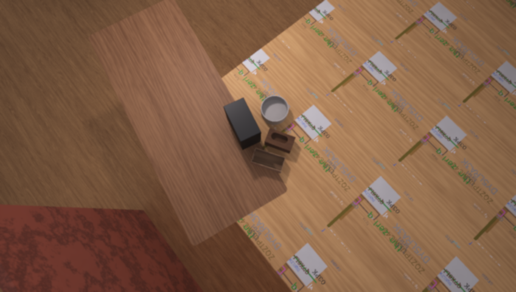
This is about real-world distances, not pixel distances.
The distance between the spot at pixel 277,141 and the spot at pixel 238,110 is 12.8 centimeters.
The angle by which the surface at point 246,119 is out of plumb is 90 degrees.
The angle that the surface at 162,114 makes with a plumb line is 90 degrees.
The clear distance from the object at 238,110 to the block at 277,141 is 1.1 centimeters.
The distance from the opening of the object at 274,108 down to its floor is 2.4 centimeters.
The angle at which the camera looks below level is 77 degrees.
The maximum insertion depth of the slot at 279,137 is 1.5 centimeters.
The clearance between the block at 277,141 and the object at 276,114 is 1.9 centimeters.
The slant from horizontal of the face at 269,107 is 0 degrees.
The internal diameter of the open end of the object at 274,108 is 6.9 centimeters.
